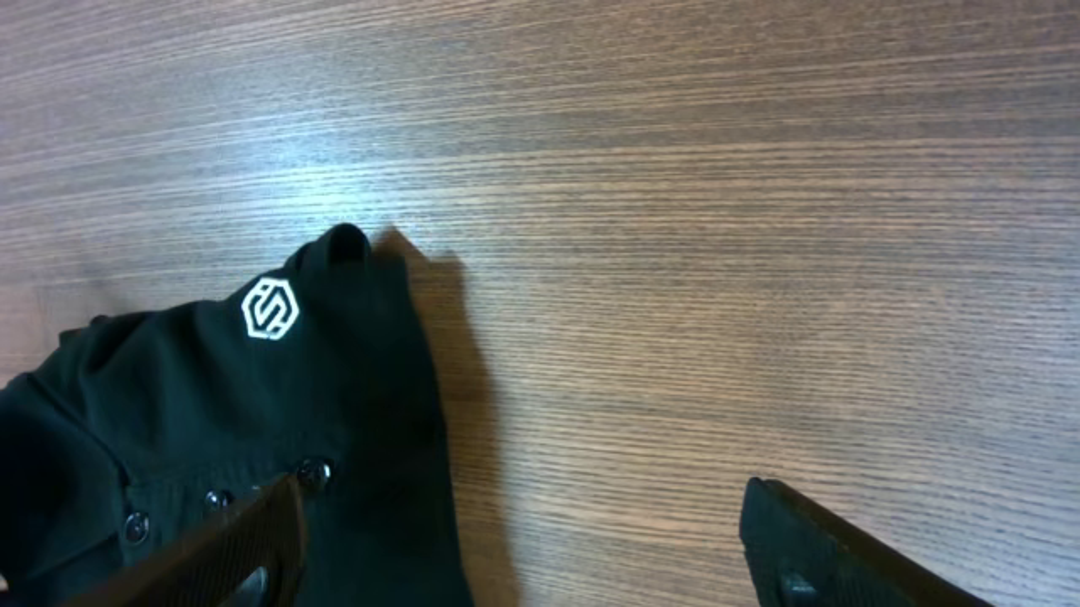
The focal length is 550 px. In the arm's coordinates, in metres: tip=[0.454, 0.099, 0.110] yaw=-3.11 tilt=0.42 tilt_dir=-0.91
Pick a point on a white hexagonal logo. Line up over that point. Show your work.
White hexagonal logo: at (267, 311)
Where the gripper would land: (616, 364)
Error right in the image ≈ -0.129 m
Error up in the image ≈ 0.020 m
Image right, in the arm's axes = (cos(yaw), sin(yaw)) = (cos(-3.11), sin(-3.11)) = (-1.000, -0.032)
Image up, in the arm's axes = (-sin(yaw), cos(yaw)) = (0.032, -1.000)
Move = error right * image right + error up * image up = -0.129 * (-1.000, -0.032) + 0.020 * (0.032, -1.000) = (0.130, -0.016) m
Target = tip + move = (0.454, 0.099) + (0.130, -0.016) = (0.584, 0.083) m
Length of the move = sqrt(0.130^2 + (-0.016)^2) = 0.131 m
Lined up before the move (within 0.02 m)? 0.131 >= 0.02, so no
